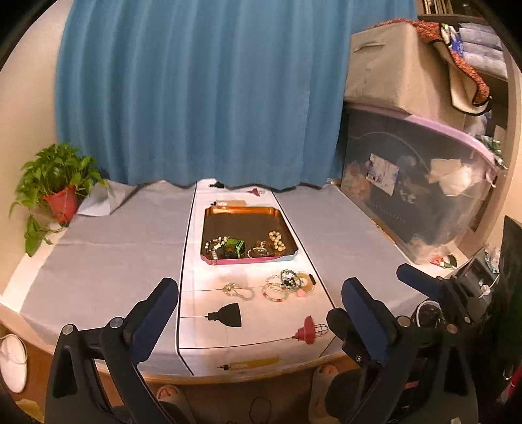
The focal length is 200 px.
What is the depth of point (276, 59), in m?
0.54
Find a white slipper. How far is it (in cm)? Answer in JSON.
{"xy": [321, 380], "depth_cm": 57.2}
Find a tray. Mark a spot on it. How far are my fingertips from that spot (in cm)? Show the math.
Where the fingertips would meet: at (258, 273), depth ≈ 13.1 cm
Tray: at (251, 224), depth ≈ 63.0 cm
Forward = object depth - fingertip depth = 63.0 - 13.1 = 49.9 cm
Right of the fingertips ≈ -2.6 cm
Down from the fingertips ≈ -2.5 cm
Straight-line distance = √(forward² + right² + down²) = √(49.9² + (-2.6)² + (-2.5)²) = 50.0 cm
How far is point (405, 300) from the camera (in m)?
0.39
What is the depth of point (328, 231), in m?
0.63
